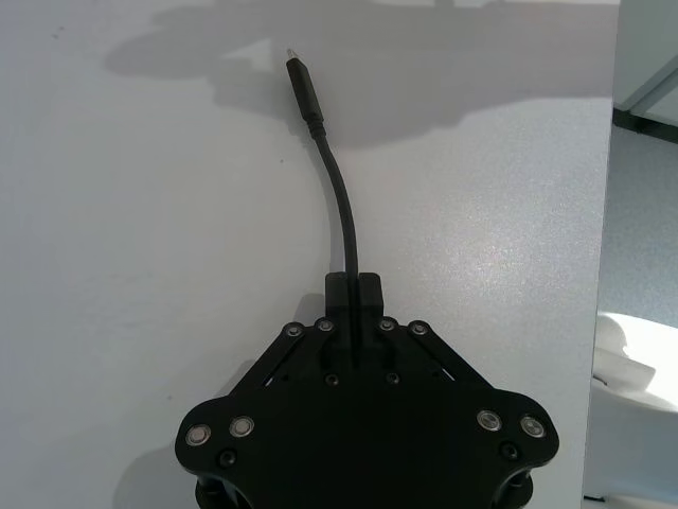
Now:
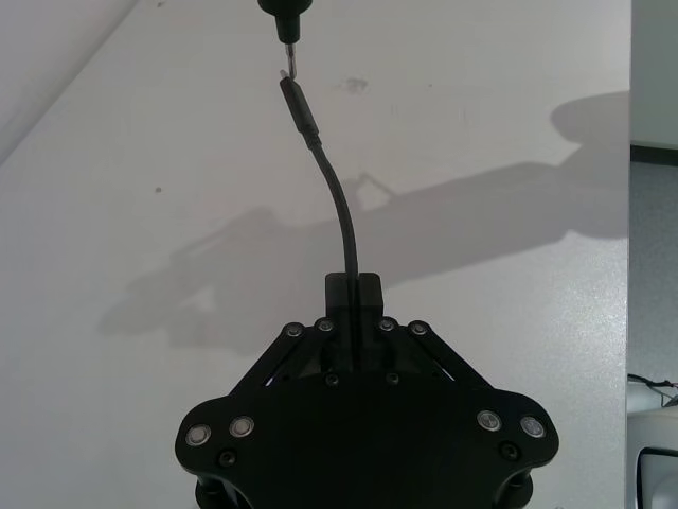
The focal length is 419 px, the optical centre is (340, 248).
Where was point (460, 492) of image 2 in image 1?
on the gripper
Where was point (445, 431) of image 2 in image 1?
on the gripper
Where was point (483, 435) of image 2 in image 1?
on the gripper
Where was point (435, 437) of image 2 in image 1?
on the gripper
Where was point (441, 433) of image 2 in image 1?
on the gripper
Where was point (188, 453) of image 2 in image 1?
on the gripper
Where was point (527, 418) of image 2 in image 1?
on the gripper
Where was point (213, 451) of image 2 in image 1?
on the gripper
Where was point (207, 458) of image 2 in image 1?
on the gripper
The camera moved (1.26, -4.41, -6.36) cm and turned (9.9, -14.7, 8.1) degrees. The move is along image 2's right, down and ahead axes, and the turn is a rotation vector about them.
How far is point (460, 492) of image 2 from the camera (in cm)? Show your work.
In image 1: it moves with the camera, so can't triangulate
Depth ≈ 8.8 cm
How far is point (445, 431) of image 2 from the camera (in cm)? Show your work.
In image 1: it moves with the camera, so can't triangulate
Depth ≈ 10.2 cm
